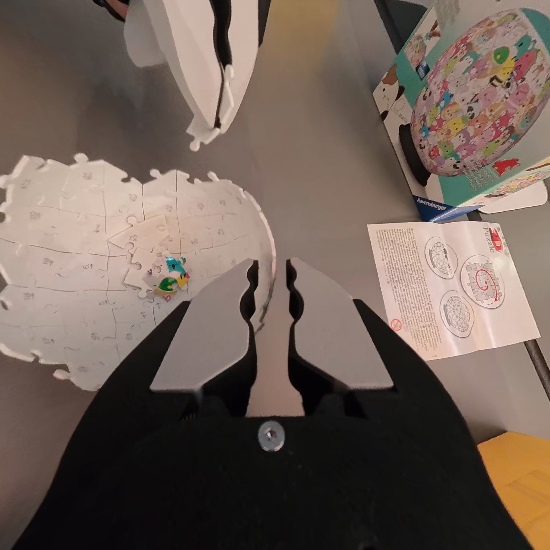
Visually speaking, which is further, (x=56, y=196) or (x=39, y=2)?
(x=39, y=2)

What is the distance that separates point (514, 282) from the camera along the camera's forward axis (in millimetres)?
289

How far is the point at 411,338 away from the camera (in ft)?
0.771

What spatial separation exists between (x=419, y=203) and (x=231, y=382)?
0.994 feet

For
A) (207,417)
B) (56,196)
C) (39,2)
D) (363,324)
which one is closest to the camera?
(207,417)

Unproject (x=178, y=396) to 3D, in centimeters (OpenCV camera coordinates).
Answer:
(-2.6, 3.3, 6.2)

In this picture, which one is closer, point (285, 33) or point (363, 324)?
point (363, 324)

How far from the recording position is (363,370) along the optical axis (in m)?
0.068

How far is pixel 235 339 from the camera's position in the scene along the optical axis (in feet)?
0.255

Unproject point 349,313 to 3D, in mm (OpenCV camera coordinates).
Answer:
(29, 15, 89)

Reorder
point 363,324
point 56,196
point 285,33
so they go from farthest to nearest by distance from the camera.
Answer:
point 285,33
point 56,196
point 363,324

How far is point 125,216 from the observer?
0.510ft

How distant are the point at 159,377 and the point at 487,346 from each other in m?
0.331

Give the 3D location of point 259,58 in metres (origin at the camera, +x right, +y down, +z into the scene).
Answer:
(-0.019, -0.260, 0.276)

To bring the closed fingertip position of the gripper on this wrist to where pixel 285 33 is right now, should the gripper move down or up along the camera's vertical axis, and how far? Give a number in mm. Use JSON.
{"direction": "up", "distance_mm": 305}

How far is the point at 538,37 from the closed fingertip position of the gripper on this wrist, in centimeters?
25.2

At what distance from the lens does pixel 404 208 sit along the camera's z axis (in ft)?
0.906

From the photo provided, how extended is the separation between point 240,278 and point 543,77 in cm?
26.2

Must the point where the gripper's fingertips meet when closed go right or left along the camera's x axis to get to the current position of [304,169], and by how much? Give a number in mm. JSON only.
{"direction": "right", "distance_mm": 34}

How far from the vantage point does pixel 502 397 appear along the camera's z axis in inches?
9.62

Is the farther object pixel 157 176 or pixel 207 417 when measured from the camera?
pixel 157 176

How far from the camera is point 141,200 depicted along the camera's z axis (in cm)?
15.7

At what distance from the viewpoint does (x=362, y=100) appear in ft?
0.994

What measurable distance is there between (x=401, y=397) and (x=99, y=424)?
7.6cm

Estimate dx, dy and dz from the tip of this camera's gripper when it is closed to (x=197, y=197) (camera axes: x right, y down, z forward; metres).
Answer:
(-0.052, -0.046, 0.014)

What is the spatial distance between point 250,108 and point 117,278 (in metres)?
0.225

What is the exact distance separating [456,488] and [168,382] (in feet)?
0.226
